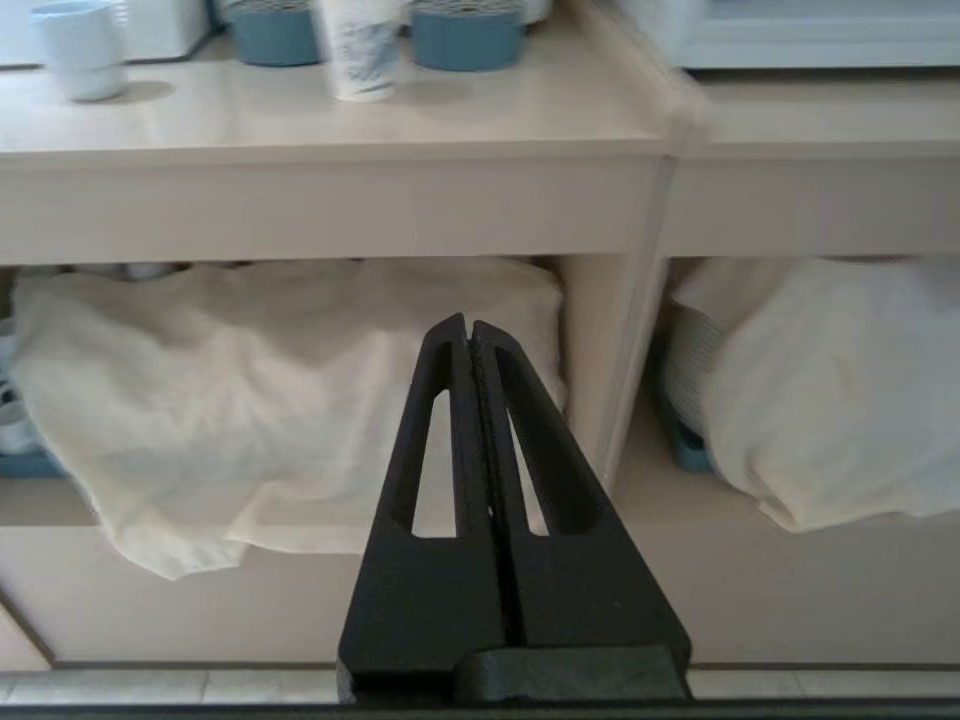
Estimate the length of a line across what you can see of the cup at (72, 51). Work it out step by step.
Real span ~ 7.3 cm
Edges: (41, 59), (122, 39)
Span in the image = sqrt((122 - 41)**2 + (59 - 39)**2) = 83 px
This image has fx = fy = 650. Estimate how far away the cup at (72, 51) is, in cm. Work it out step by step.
Depth = focal length * real span / span in the image = 650 * 7.3 / 83 = 57.2 cm
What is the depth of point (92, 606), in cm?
95.0
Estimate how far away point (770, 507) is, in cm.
82.2
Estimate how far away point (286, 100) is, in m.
0.592
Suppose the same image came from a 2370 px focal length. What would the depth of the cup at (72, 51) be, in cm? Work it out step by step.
Depth = focal length * real span / span in the image = 2370 * 7.3 / 83 = 208.4 cm
